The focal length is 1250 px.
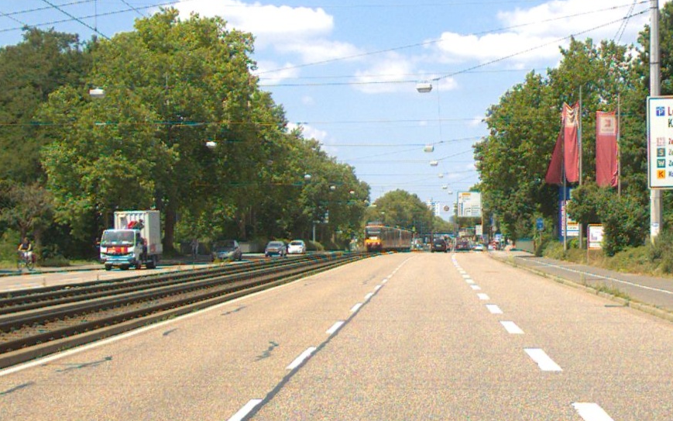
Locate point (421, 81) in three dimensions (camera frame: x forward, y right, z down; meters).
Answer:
(55.74, 3.79, -5.45)

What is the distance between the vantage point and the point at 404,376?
44.5 ft

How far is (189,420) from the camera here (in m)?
10.3

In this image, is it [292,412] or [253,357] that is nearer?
[292,412]

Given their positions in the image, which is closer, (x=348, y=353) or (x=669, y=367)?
(x=669, y=367)

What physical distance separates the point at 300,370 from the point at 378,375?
939mm

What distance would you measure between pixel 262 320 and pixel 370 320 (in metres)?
1.90

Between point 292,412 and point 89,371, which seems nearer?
point 292,412

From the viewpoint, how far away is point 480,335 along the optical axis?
61.7ft

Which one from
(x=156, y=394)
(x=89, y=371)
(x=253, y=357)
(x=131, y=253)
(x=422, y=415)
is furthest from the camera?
(x=131, y=253)

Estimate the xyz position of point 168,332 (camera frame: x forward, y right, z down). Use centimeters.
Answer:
(1952, -257, 179)

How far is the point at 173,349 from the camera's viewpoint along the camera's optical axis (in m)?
16.8

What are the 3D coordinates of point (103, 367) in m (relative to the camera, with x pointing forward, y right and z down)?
(14.59, -2.65, 1.71)

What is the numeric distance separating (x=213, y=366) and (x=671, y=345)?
661 centimetres

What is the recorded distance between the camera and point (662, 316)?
23188 mm

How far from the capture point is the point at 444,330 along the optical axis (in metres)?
19.6

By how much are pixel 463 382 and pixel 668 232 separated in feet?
113

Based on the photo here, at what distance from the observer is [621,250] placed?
51277 mm

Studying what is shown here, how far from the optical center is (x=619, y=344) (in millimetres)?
17193

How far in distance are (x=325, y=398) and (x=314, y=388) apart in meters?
0.71

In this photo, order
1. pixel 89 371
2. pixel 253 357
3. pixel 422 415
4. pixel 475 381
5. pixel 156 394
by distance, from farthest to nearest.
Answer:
1. pixel 253 357
2. pixel 89 371
3. pixel 475 381
4. pixel 156 394
5. pixel 422 415

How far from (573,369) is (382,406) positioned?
12.2 feet

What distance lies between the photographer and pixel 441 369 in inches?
555
